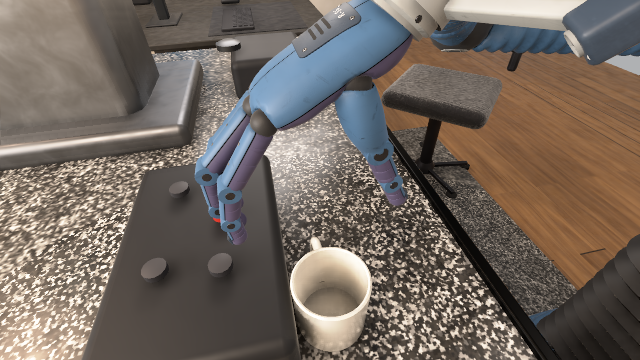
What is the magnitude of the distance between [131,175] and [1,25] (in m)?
0.325

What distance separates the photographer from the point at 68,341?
0.366m

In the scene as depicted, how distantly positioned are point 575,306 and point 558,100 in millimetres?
2427

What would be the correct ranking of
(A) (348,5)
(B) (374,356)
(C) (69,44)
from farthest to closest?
(C) (69,44)
(B) (374,356)
(A) (348,5)

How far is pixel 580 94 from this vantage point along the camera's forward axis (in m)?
2.635

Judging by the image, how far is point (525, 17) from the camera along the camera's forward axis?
130 mm

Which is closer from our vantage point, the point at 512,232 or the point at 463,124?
the point at 463,124

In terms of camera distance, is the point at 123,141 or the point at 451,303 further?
the point at 123,141

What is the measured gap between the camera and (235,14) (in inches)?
73.49

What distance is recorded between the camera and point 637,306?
2.109 feet

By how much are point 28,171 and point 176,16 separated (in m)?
1.683

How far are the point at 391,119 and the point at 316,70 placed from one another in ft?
7.644

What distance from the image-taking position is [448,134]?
2215 mm

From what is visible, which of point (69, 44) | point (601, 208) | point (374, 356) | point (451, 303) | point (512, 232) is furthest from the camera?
point (601, 208)

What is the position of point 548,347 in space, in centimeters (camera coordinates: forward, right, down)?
(34.0, 25.3, 18.5)

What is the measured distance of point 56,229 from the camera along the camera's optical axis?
499 mm

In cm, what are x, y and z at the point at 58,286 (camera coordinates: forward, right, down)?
(42.1, -35.8, 14.6)

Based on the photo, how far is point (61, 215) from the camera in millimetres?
522

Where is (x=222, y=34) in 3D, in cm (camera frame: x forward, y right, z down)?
(164.6, -52.2, -77.9)

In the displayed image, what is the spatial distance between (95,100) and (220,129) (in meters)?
0.596

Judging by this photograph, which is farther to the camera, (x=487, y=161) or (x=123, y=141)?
(x=487, y=161)

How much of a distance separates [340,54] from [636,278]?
84.9 cm

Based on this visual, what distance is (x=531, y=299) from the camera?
125.8 cm
